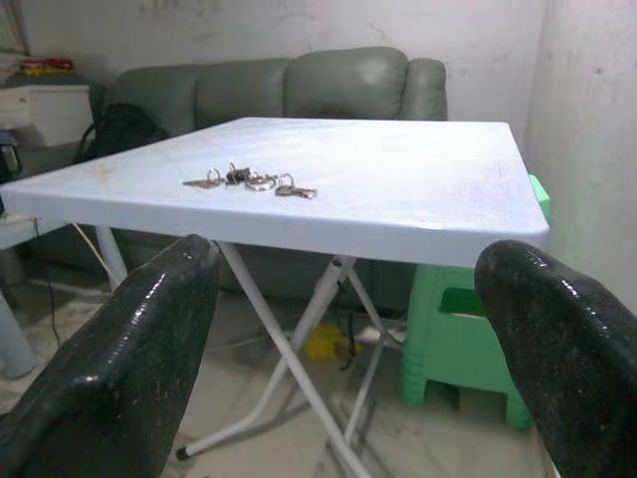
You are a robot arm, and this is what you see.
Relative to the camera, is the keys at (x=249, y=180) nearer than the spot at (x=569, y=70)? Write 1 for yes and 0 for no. 1
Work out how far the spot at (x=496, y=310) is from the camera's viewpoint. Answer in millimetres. About 92 millimetres.
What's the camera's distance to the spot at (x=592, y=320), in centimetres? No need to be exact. Close to 6 centimetres.
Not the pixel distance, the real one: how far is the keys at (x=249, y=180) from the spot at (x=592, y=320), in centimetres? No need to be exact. Estimated: 52 centimetres.
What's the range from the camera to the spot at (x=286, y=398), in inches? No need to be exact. The camera is 44 inches from the spot at (x=286, y=398).
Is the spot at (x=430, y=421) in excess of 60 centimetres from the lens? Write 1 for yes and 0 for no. 1
